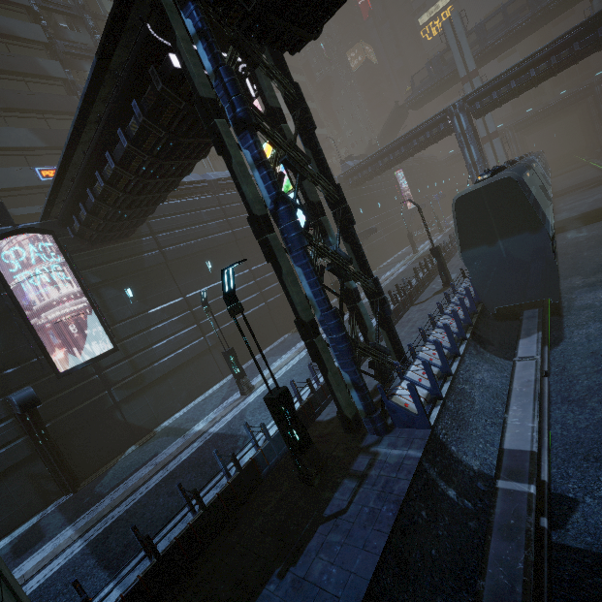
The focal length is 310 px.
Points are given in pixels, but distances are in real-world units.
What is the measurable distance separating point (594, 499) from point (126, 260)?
2017 cm

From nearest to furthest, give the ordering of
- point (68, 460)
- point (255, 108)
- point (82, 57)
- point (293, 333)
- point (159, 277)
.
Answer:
point (255, 108)
point (68, 460)
point (159, 277)
point (293, 333)
point (82, 57)

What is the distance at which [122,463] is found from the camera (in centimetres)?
1395

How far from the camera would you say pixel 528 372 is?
8779 mm

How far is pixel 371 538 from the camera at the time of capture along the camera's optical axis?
567cm

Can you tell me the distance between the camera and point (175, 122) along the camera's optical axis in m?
9.16

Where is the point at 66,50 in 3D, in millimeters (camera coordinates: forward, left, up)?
(28160, 21301, 22670)

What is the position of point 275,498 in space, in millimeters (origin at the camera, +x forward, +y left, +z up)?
(7698, 636, -4953)

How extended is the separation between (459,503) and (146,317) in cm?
1672

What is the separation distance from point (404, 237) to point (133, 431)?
4305cm

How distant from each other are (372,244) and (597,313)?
94.1 feet

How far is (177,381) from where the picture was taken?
1816 centimetres

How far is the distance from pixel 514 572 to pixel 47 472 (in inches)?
668

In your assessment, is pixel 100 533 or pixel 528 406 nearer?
pixel 528 406

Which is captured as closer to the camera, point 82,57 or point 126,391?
point 126,391

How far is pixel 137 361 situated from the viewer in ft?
54.6

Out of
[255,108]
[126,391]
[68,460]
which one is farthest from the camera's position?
[126,391]

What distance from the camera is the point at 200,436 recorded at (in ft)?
43.5

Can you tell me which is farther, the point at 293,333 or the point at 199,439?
the point at 293,333

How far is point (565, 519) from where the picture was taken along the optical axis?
568cm

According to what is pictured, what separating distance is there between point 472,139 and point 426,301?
20.8m

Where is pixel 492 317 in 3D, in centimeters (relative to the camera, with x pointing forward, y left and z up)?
(1339, -822, -72)

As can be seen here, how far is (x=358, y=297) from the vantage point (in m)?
10.3
